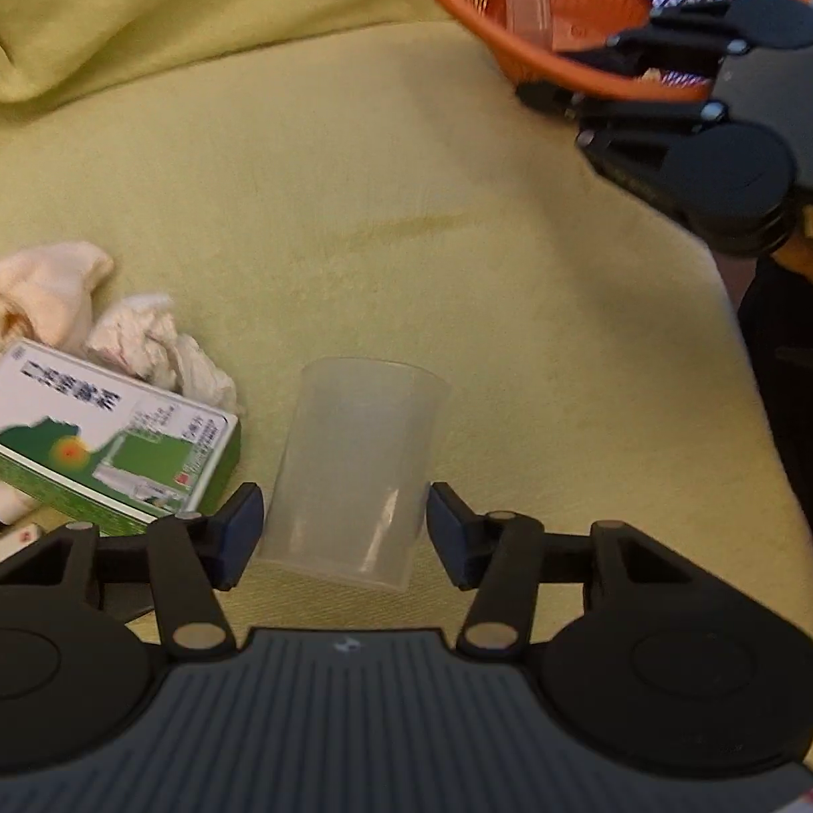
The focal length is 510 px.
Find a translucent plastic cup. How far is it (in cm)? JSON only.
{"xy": [354, 469], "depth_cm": 14.0}
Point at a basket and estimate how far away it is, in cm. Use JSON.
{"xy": [467, 21], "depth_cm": 16.5}
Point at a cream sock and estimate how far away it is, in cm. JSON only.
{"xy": [39, 289], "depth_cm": 19.4}
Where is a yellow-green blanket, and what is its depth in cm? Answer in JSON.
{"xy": [360, 182], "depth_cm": 27.4}
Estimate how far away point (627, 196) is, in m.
0.26
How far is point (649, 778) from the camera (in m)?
0.03
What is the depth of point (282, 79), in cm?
33.0
